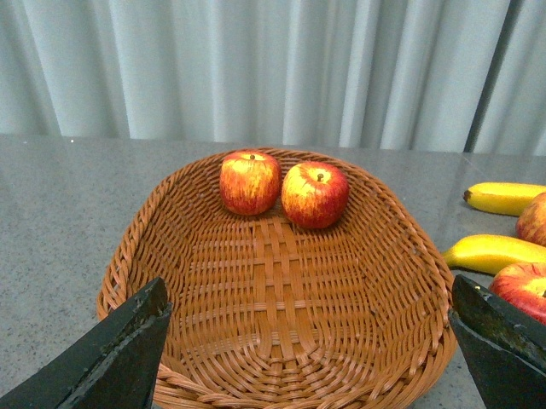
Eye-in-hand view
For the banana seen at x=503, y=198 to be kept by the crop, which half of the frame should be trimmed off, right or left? left
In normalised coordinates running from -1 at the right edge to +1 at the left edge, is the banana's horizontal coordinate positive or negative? negative
